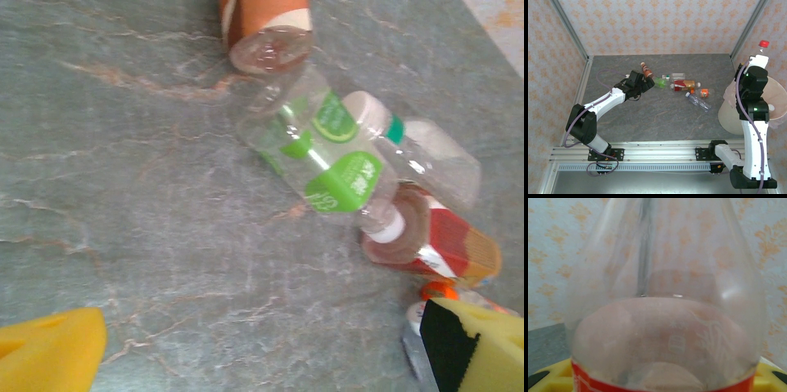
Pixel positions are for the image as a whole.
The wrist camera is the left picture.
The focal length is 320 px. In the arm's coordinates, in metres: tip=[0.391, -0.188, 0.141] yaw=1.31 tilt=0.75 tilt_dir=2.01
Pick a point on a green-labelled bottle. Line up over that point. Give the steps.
Green-labelled bottle: at (328, 159)
Where the gripper would land: (144, 255)
Offset right in the picture ~ 0.100 m
Offset up in the picture ~ 0.058 m
Picture right, in the arm's axes = (cos(yaw), sin(yaw)) = (cos(1.31), sin(1.31)) = (0.258, 0.966)
Picture up, in the arm's axes = (-sin(yaw), cos(yaw)) = (-0.966, 0.258)
Move = offset right * picture right + offset up * picture up = 0.100 * (0.258, 0.966) + 0.058 * (-0.966, 0.258) = (-0.030, 0.112) m
Goal = tip + move = (0.391, -0.188) + (-0.030, 0.112) = (0.361, -0.076) m
Distance to move = sqrt((-0.030)**2 + 0.112**2) = 0.116 m
Lined up to begin with (within 0.02 m)? 0.116 >= 0.02, so no
